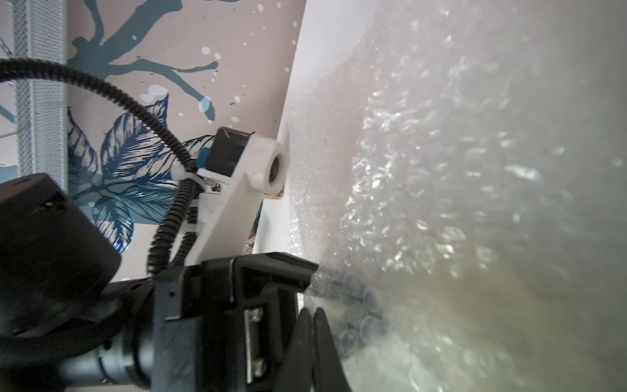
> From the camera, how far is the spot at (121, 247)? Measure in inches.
18.2 inches
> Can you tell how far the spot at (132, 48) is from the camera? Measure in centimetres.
37.0 centimetres
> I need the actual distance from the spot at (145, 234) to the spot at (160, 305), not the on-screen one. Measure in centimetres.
47.6 centimetres
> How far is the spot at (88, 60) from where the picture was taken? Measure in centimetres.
35.6 centimetres
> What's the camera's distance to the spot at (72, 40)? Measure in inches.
13.5 inches
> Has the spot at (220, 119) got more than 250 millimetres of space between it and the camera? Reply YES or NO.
YES
